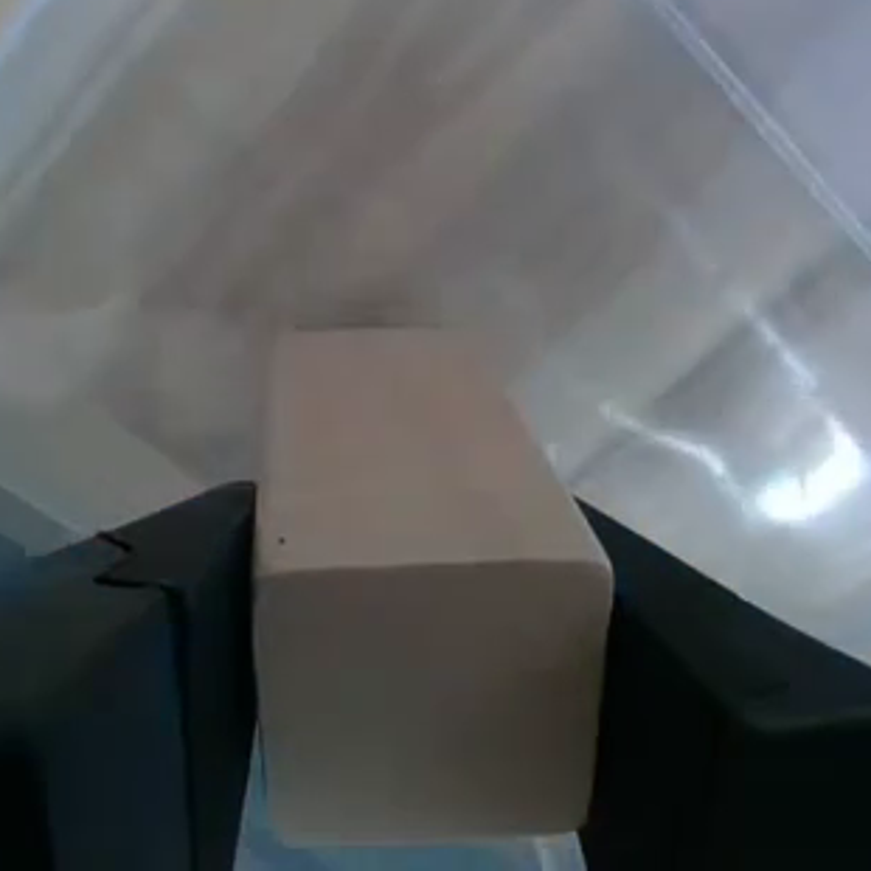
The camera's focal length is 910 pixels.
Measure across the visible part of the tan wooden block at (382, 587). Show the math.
True span: about 2.9 cm
Edges: (254, 587), (611, 587)
Span in the image = 611 - 254 = 357 px
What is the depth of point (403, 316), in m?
0.142
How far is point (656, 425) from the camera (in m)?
0.155
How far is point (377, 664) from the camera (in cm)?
7.7
